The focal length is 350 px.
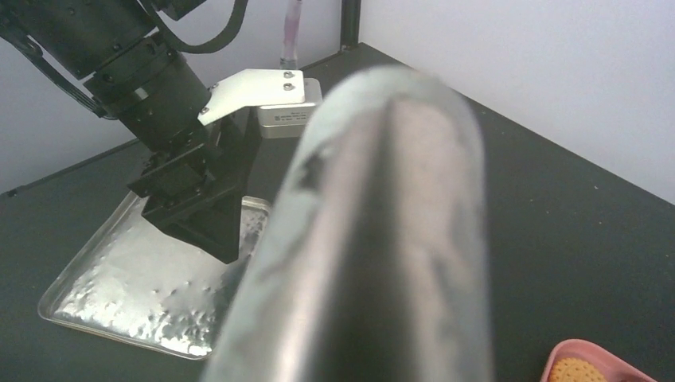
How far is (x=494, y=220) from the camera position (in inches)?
16.38

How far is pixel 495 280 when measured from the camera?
1.192 ft

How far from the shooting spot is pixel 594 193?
0.449 metres

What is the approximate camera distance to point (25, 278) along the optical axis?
355 millimetres

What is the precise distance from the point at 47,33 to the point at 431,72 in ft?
2.000

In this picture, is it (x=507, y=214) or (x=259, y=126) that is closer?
(x=259, y=126)

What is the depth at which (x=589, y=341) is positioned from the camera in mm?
311

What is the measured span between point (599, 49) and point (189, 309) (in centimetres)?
58.2

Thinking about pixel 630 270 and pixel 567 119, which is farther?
pixel 567 119

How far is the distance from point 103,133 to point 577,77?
2.295ft

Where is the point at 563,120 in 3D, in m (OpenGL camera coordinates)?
(0.351, 0.109, -0.520)

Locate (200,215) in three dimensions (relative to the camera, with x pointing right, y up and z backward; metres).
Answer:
(-0.088, -0.015, -0.226)

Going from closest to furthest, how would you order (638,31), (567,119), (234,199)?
(234,199), (638,31), (567,119)

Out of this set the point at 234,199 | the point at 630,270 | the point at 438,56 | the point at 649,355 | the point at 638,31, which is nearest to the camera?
the point at 234,199

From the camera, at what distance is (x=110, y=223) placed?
397 millimetres

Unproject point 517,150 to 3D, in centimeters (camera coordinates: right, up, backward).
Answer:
(27.0, 6.0, -50.2)

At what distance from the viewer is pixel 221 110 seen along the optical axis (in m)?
0.213

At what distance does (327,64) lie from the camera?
2.170ft

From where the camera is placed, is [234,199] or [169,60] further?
[234,199]

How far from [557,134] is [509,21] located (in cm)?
19.1

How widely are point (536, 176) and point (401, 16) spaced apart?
0.389 meters

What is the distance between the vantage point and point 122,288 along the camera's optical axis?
0.347 metres

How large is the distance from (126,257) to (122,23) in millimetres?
275
